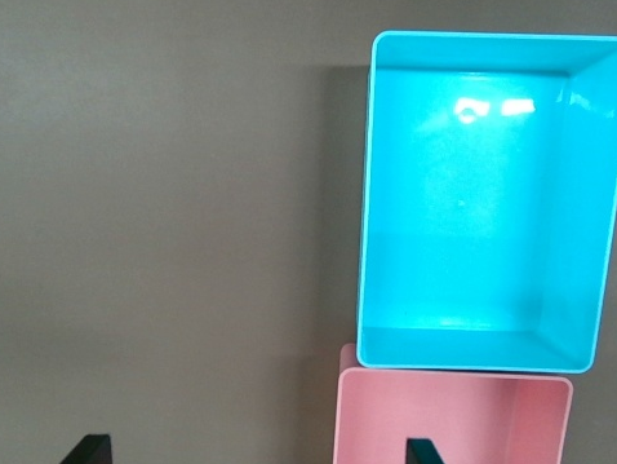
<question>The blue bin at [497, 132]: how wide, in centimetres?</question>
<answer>It's about 24.4 cm across.</answer>
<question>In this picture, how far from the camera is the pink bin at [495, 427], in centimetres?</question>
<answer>The depth is 61.9 cm.</answer>
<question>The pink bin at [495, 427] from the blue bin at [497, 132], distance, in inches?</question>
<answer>~14.0 in</answer>
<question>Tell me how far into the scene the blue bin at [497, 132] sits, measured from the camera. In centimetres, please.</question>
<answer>It's 54.9 cm away.</answer>
